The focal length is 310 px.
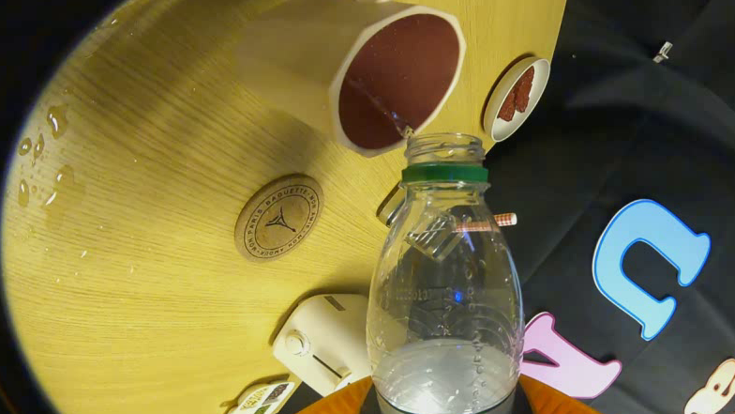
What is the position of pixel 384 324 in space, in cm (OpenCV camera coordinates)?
(0.4, 4.4, 9.4)

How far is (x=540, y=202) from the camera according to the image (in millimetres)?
618

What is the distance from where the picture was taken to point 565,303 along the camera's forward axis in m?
0.533

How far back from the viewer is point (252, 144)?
0.207m

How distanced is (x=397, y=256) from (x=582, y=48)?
1.015 metres

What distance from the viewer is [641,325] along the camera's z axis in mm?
440

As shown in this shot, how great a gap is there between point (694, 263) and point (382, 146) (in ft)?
2.743

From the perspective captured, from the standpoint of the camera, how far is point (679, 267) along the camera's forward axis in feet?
1.424

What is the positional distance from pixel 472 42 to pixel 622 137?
1.924 ft

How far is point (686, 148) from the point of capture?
0.490 m

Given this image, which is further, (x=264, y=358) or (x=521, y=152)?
(x=521, y=152)

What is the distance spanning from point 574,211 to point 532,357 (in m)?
0.399

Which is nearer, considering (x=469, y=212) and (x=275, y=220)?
(x=469, y=212)

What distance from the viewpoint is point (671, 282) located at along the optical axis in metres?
0.434

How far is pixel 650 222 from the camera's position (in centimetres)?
49.7

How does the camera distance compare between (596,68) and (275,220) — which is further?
(596,68)

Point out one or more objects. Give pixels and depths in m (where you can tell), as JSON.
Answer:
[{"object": "small white dish", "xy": [519, 96], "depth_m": 0.487}, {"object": "white cup", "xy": [367, 69]}, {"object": "yellow wooden table", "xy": [151, 304]}, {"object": "clear plastic bottle", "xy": [446, 275]}, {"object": "small packet", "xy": [261, 402]}, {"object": "round wooden coaster", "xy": [279, 219], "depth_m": 0.272}]

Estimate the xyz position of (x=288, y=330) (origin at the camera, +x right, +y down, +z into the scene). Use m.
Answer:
(-0.109, 0.171, 0.353)
